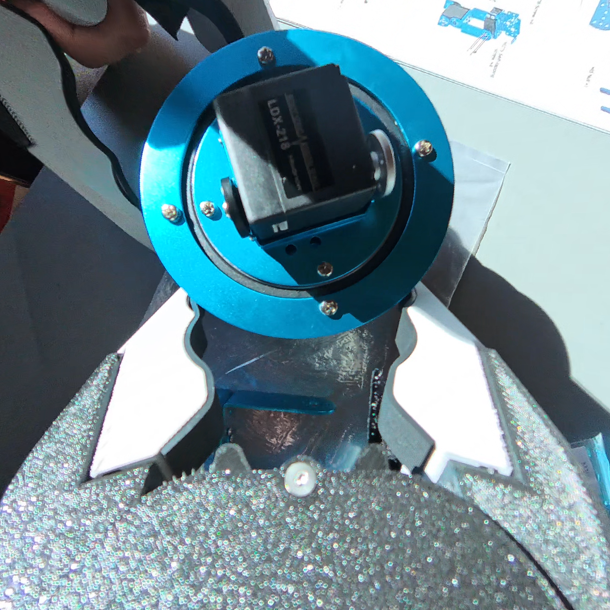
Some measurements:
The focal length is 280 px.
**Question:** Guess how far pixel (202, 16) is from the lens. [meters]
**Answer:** The camera is 0.13 m from pixel (202, 16).

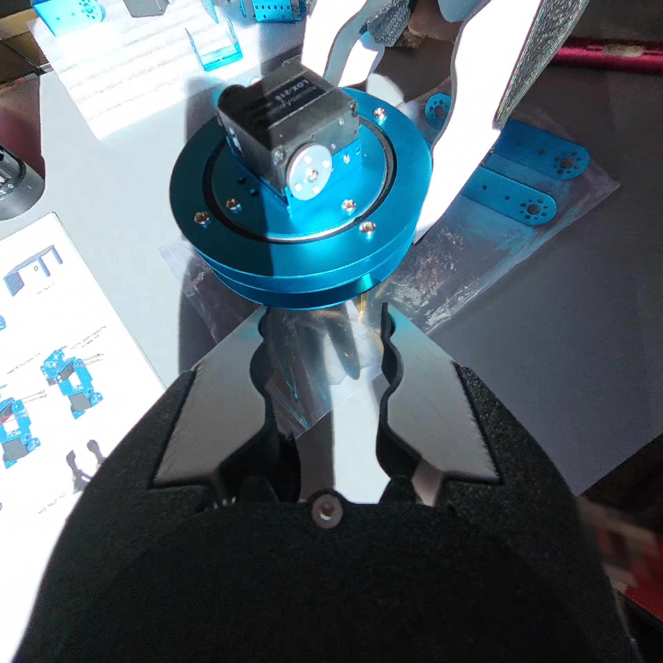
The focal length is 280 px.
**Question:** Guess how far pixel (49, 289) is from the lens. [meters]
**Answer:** The camera is 0.20 m from pixel (49, 289).

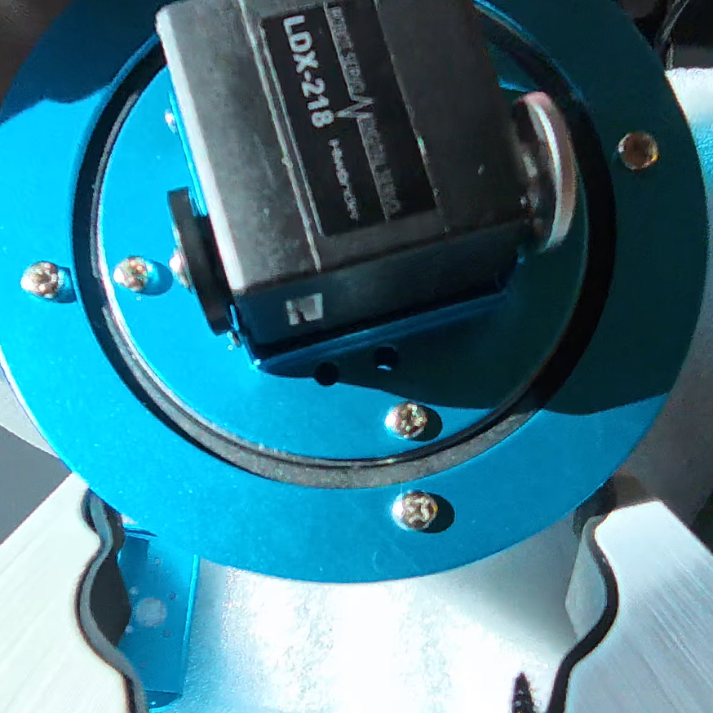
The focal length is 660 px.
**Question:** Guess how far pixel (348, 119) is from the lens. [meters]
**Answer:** The camera is 0.09 m from pixel (348, 119).

